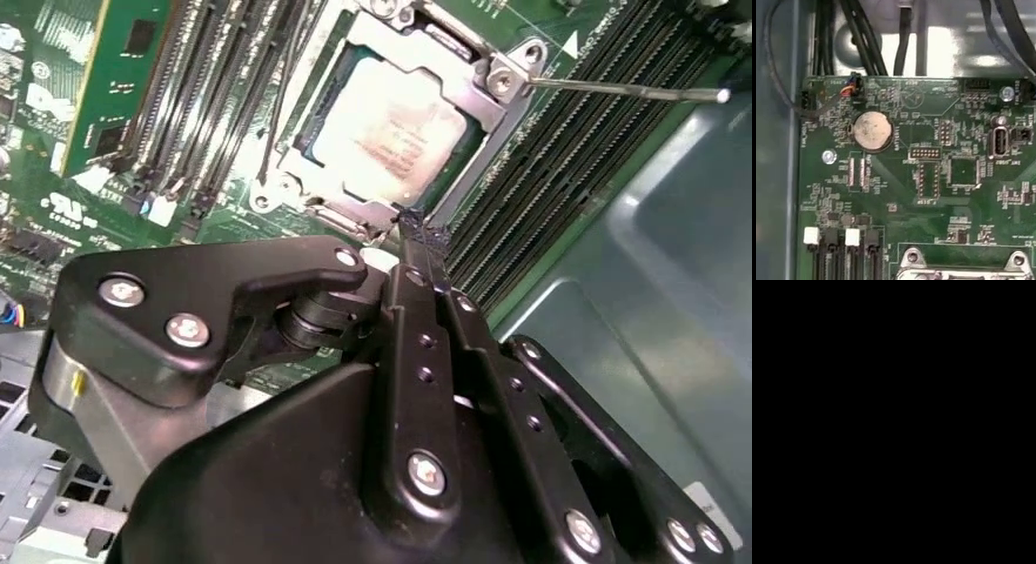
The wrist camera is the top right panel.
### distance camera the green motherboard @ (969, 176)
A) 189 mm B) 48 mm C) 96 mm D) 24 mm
A

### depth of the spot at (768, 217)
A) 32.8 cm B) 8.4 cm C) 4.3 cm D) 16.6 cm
D

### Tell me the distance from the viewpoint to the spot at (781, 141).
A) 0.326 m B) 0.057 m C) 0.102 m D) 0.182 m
D

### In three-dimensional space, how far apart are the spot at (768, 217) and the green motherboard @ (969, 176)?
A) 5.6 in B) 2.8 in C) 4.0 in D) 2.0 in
C

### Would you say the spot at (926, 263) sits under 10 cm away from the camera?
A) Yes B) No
B

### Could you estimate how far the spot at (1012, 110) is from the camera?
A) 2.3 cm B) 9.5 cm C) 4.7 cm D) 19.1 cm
D

